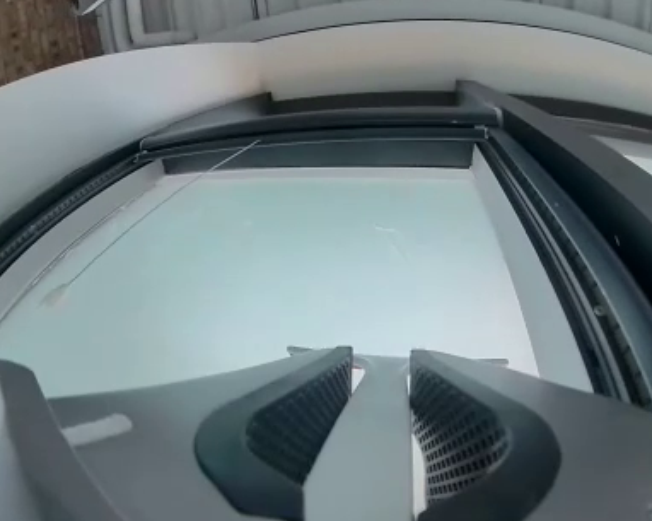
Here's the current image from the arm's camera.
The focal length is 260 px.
Tell me the distance from the viewpoint to point (x=572, y=192). Use cm. Digits only.
15.8

Tell me the distance from the viewpoint to point (x=500, y=23). Use cm. Digits only.
63.4

Tell me the distance from the viewpoint to point (x=367, y=77). Use cm. Digits only.
98.1

Tell me the distance from the viewpoint to point (x=323, y=118). Use cm. Digits only.
42.7

Tell me the distance from the viewpoint to point (x=437, y=93). Use cm. Digits only.
90.6

Tell me the distance from the viewpoint to point (x=272, y=176). Use cm. Digits only.
53.9

Tell me the distance from the viewpoint to point (x=391, y=316). Use cm. Digits only.
22.7

